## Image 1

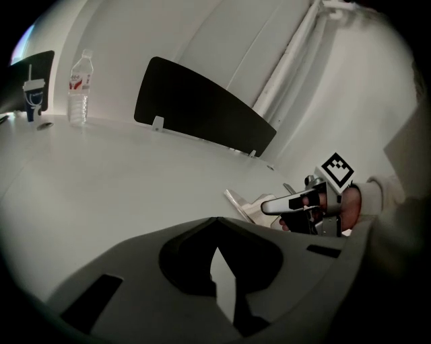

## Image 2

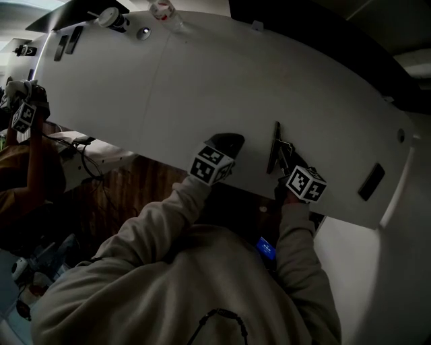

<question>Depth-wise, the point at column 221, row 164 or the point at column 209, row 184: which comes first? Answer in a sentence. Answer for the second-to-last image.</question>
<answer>The point at column 209, row 184 is in front.</answer>
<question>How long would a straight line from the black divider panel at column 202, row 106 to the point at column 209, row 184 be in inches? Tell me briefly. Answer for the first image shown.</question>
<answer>Close to 12.8 inches.</answer>
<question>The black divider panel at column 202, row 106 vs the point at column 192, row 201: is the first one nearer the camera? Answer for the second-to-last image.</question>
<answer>nope</answer>
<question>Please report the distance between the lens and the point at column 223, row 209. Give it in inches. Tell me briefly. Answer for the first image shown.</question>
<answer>Estimated at 8.5 inches.</answer>
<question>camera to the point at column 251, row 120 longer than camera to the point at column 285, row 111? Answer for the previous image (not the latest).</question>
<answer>nope</answer>
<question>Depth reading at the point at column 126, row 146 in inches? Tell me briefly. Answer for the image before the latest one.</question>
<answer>8.4 inches from the camera.</answer>
